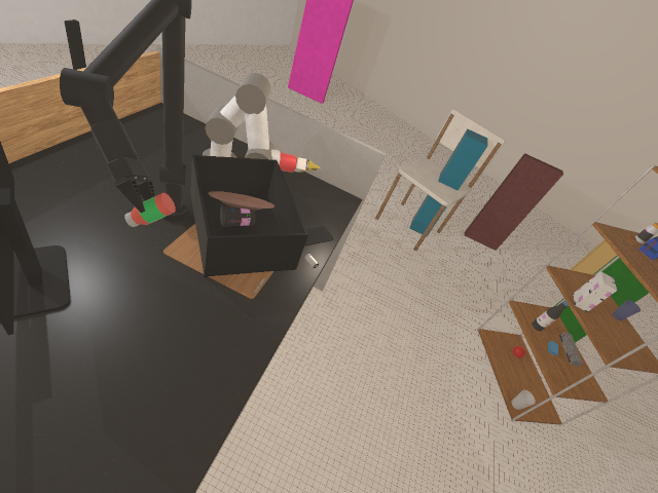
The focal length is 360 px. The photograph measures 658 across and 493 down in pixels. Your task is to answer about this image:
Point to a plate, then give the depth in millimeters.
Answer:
(241, 200), 1289 millimeters

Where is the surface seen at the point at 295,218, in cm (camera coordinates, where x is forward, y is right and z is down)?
(118.1, -11.0, -9.3)

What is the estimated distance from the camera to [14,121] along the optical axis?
1.135 meters

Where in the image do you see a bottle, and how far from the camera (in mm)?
(151, 211), 700 mm

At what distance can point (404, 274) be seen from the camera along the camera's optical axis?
241.8cm

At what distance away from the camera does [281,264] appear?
1174mm

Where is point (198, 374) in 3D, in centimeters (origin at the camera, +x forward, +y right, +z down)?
(88.8, -32.3, 31.8)

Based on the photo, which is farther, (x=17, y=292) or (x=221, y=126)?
(x=221, y=126)

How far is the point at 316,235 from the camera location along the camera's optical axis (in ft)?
4.456

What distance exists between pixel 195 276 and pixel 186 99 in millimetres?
997

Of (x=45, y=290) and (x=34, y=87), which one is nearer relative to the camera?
(x=45, y=290)

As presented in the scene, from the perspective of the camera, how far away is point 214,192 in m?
1.250

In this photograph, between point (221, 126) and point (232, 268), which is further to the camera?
point (221, 126)

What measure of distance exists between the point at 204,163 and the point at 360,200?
0.698 metres

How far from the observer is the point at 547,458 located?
5.837 feet

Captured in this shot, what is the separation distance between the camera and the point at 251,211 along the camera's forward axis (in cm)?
125.3

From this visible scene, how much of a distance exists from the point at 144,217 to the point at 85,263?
456 mm

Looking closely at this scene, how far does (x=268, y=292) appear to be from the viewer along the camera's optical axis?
1.124 m

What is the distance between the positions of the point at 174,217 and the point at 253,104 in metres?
0.486
